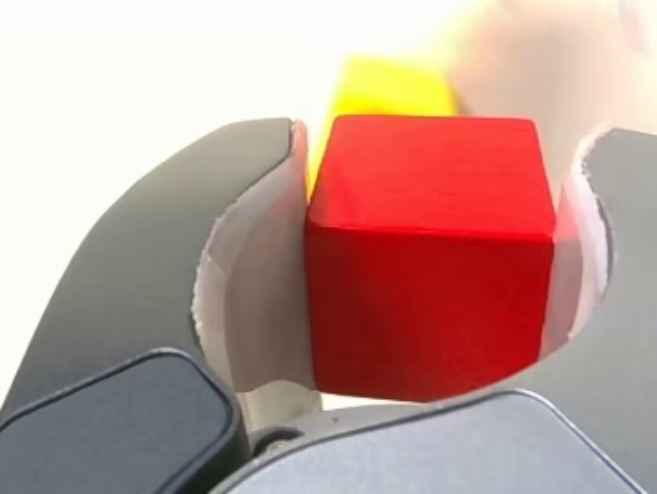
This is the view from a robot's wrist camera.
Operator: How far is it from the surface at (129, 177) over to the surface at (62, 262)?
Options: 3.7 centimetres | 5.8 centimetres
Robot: 5.8 centimetres
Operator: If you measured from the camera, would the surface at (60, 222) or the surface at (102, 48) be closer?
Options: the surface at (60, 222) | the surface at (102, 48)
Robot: the surface at (102, 48)
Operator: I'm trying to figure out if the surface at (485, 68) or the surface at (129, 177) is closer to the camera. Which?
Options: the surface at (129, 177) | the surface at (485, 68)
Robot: the surface at (485, 68)
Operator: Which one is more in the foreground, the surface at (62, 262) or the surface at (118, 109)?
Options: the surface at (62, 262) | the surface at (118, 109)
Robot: the surface at (118, 109)
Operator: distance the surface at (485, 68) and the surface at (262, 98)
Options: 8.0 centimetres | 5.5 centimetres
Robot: 8.0 centimetres
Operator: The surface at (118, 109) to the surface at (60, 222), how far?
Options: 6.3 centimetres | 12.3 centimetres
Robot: 6.3 centimetres
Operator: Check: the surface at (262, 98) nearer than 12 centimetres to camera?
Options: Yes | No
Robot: No
